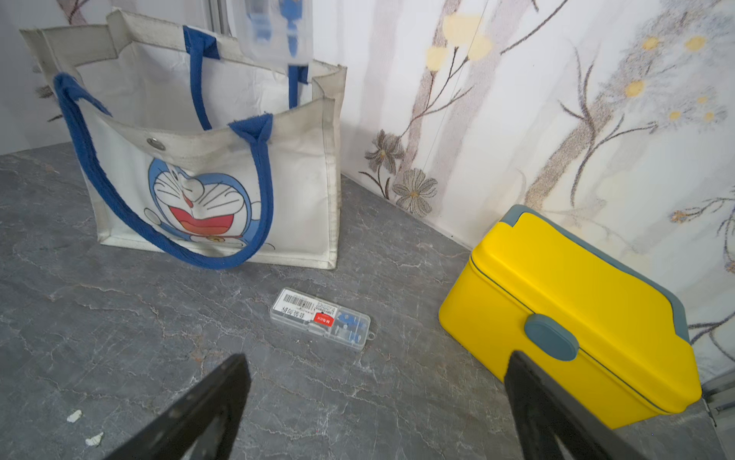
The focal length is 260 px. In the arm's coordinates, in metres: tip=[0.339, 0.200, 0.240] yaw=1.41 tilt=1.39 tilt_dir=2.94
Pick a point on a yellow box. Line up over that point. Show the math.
Yellow box: at (542, 286)
Going straight down, the gripper lands: below the image
Offset right in the image ≈ 0.187 m
Offset up in the image ≈ 0.130 m
Image right, in the arm's axes = (cos(yaw), sin(yaw)) = (cos(1.41), sin(1.41)) = (0.160, 0.987)
Image up, in the arm's axes = (-sin(yaw), cos(yaw)) = (-0.987, 0.160)
Move = offset right × image right + offset up × image up = 0.187 × (0.160, 0.987) + 0.130 × (-0.987, 0.160) = (-0.098, 0.205) m
Target = tip + move = (0.339, 0.200) + (-0.098, 0.205) = (0.241, 0.405) m
Length of the move = √((-0.098)² + 0.205²) = 0.227 m
Already lined up (within 0.02 m)? 0.227 ≥ 0.02, so no
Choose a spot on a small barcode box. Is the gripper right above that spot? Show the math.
Small barcode box: at (299, 310)
Going straight down, the gripper lands: below the image
Offset right in the image ≈ -0.054 m
Offset up in the image ≈ 0.154 m
Image right, in the arm's axes = (cos(yaw), sin(yaw)) = (cos(1.41), sin(1.41)) = (0.160, 0.987)
Image up, in the arm's axes = (-sin(yaw), cos(yaw)) = (-0.987, 0.160)
Move = offset right × image right + offset up × image up = -0.054 × (0.160, 0.987) + 0.154 × (-0.987, 0.160) = (-0.161, -0.029) m
Target = tip + move = (0.339, 0.200) + (-0.161, -0.029) = (0.178, 0.171) m
Length of the move = √((-0.161)² + (-0.029)²) = 0.164 m
Lined up (within 0.02 m)? 0.164 ≥ 0.02, so no
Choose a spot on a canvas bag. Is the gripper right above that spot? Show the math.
Canvas bag: at (223, 195)
Going straight down, the gripper lands: below the image
Offset right in the image ≈ -0.145 m
Offset up in the image ≈ 0.183 m
Image right, in the arm's axes = (cos(yaw), sin(yaw)) = (cos(1.41), sin(1.41)) = (0.160, 0.987)
Image up, in the arm's axes = (-sin(yaw), cos(yaw)) = (-0.987, 0.160)
Move = offset right × image right + offset up × image up = -0.145 × (0.160, 0.987) + 0.183 × (-0.987, 0.160) = (-0.204, -0.114) m
Target = tip + move = (0.339, 0.200) + (-0.204, -0.114) = (0.135, 0.086) m
Length of the move = √((-0.204)² + (-0.114)²) = 0.234 m
Lined up (within 0.02 m)? 0.234 ≥ 0.02, so no
